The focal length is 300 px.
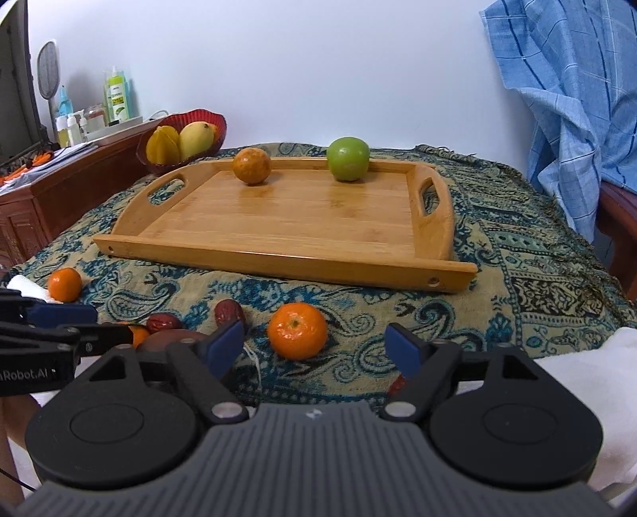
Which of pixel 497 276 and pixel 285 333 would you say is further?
pixel 497 276

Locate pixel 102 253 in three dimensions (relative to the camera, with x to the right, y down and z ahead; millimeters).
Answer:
(-261, -1, 295)

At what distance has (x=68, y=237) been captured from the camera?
0.371 meters

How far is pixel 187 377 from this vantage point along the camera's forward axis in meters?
0.068

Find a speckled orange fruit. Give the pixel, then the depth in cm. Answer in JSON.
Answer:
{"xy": [252, 165], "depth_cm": 36.9}

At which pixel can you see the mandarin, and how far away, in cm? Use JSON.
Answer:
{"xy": [297, 331], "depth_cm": 17.0}

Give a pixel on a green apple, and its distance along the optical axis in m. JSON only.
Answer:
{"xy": [348, 158], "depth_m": 0.354}

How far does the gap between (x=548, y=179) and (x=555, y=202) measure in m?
0.156

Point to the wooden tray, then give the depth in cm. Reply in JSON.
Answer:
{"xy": [279, 211], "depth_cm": 32.3}

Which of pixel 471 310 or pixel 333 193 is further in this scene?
pixel 333 193

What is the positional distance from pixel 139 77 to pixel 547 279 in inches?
44.03

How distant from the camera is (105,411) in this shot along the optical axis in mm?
47

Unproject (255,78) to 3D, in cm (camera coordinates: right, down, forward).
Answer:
(-16.0, -46.6, 68.0)

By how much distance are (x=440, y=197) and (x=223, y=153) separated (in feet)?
1.744

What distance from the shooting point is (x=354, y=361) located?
0.584ft

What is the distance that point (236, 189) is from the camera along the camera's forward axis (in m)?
0.385

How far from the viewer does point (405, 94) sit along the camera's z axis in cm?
62.5

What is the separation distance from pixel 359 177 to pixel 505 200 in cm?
21.8

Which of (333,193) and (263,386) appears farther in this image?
(333,193)

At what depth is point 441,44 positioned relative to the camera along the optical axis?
53.0cm

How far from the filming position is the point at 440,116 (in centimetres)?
63.0
